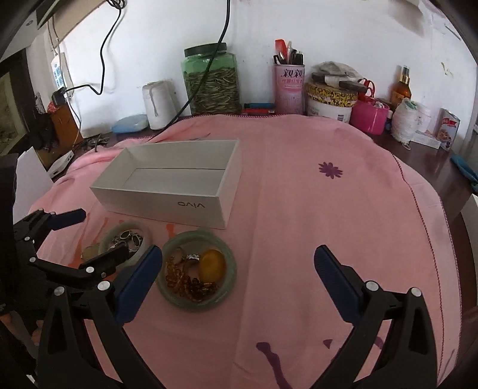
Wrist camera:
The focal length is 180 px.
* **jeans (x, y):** Jeans not visible
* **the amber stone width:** 22 millimeters
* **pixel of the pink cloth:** (299, 179)
